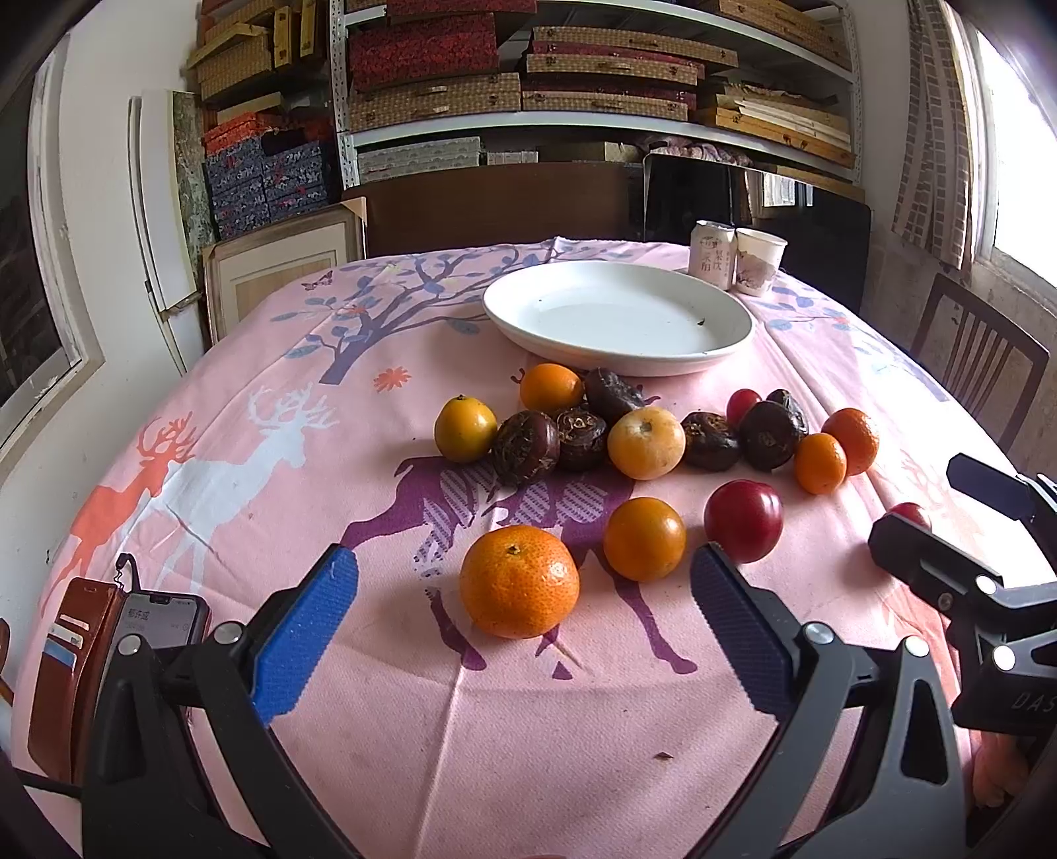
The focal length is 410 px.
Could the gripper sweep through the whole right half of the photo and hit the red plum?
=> yes
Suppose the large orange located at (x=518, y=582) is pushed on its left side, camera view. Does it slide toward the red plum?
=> yes
